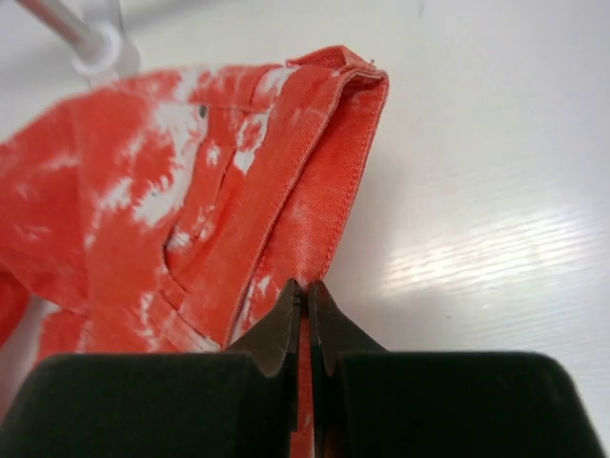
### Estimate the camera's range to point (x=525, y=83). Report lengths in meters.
0.267 meters, roughly.

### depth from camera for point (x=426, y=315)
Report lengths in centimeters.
Maybe 26.0 centimeters.

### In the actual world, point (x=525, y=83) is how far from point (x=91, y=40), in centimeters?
Close to 36.5 centimeters.

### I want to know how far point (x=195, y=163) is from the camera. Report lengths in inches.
That's 8.8 inches.

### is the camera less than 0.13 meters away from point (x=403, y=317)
No

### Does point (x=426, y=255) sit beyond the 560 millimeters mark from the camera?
No

